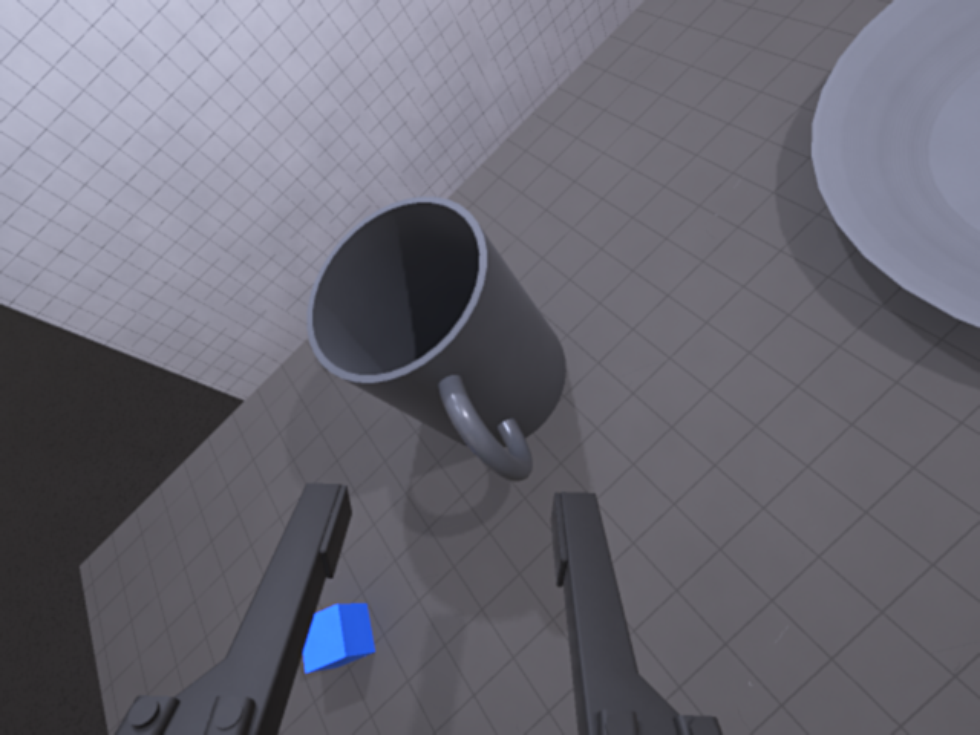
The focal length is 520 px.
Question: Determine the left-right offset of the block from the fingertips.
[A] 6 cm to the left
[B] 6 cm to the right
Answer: A

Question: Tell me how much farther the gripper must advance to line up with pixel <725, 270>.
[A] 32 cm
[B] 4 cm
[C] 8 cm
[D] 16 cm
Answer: D

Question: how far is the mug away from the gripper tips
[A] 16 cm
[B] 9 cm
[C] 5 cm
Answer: A

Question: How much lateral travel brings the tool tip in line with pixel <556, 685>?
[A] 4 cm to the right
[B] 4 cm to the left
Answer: A

